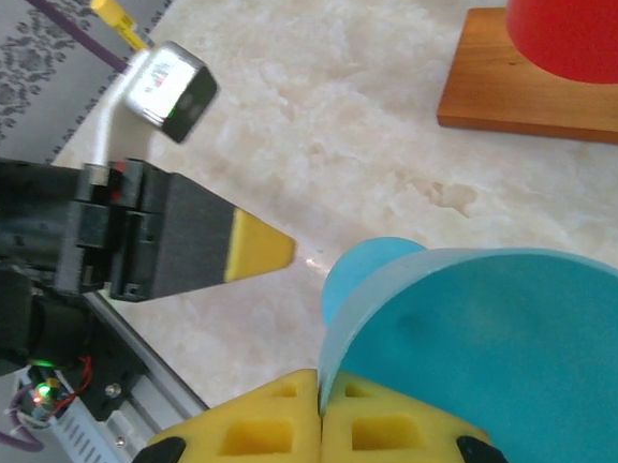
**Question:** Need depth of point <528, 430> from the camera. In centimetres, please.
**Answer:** 12.2cm

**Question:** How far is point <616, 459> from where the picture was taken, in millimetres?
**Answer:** 103mm

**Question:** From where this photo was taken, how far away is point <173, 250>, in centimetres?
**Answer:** 19.4cm

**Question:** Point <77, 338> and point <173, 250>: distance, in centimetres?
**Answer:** 31.5cm

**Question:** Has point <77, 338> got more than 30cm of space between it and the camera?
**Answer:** yes

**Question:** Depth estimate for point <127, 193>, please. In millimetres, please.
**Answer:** 200mm

